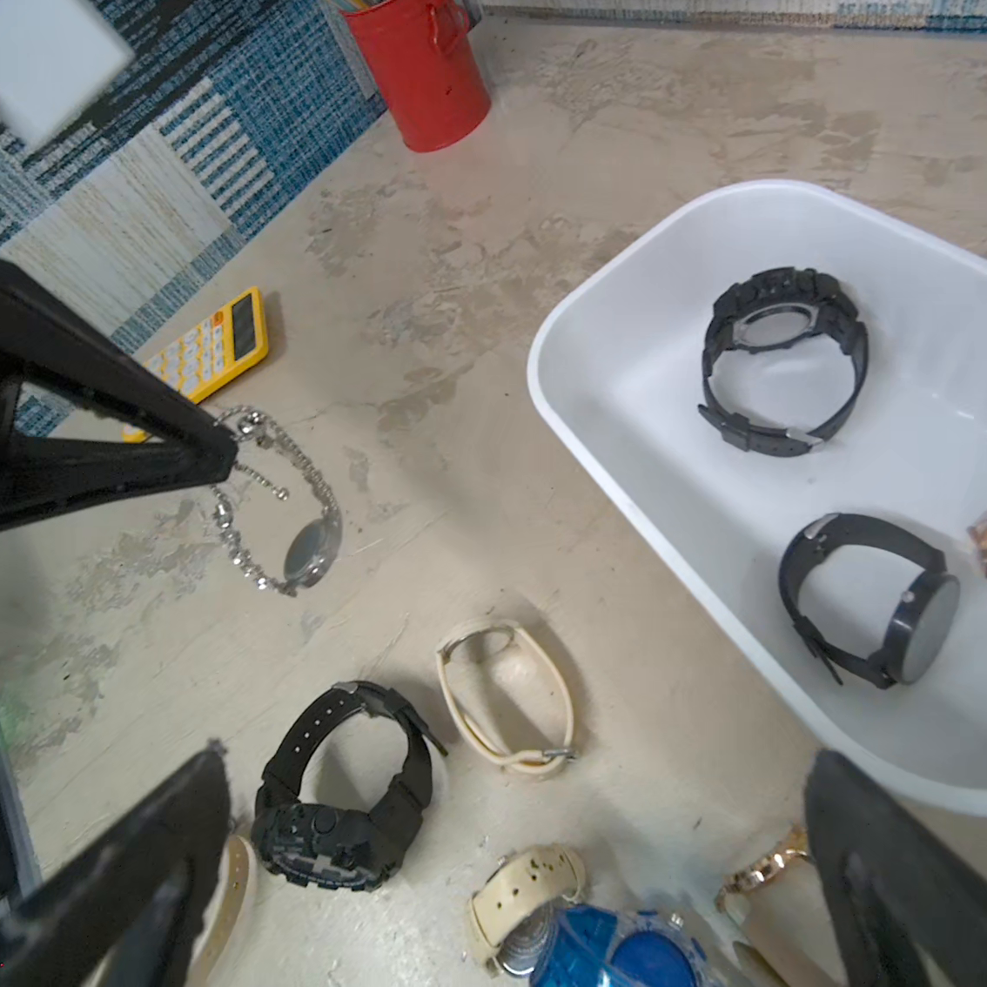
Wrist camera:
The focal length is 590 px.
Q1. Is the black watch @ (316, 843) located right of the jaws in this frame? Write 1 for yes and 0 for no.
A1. 0

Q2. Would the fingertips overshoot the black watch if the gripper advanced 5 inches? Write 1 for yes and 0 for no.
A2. 1

